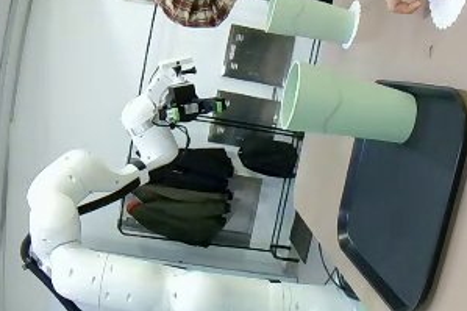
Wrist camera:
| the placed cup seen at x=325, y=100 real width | 0.071 metres |
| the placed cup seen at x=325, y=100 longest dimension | 0.168 metres |
